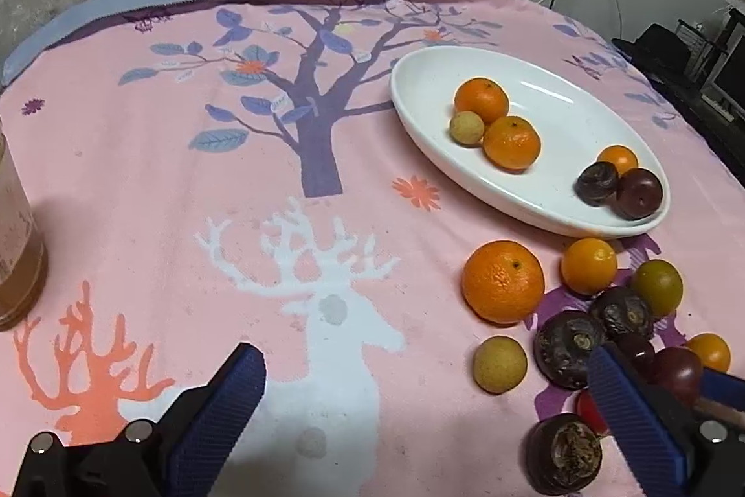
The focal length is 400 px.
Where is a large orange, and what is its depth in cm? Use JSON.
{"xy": [502, 282], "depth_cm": 19.3}
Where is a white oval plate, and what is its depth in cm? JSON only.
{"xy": [560, 96], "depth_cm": 39.8}
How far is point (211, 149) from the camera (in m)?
0.234
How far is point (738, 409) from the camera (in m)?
0.162
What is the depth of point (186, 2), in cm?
34.0
